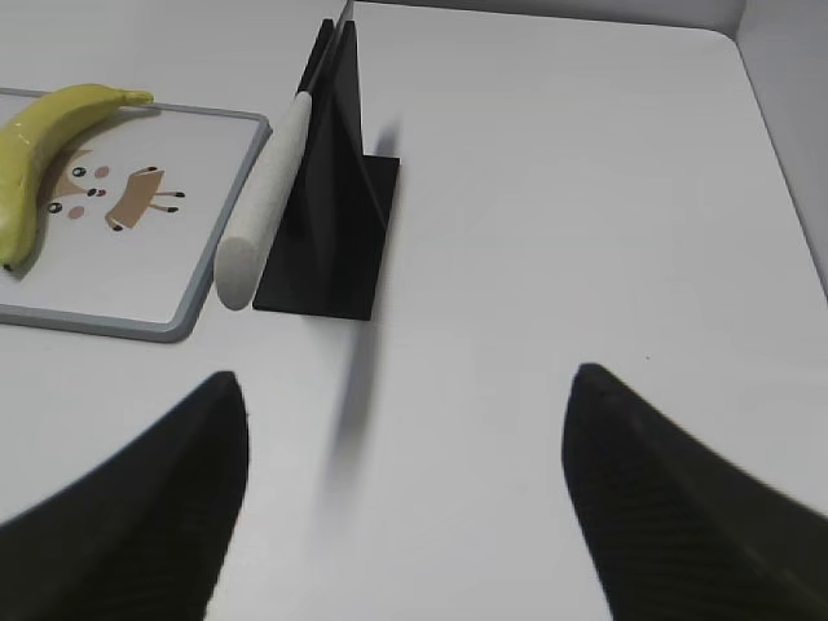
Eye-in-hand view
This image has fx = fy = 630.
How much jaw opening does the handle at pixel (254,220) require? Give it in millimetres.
19 millimetres
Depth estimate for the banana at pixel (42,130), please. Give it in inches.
18.0 inches
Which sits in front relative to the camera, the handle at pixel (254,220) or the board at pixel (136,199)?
the handle
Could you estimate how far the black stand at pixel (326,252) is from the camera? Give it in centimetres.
39.0 centimetres
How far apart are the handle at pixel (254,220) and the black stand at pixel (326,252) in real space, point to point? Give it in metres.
0.131 metres
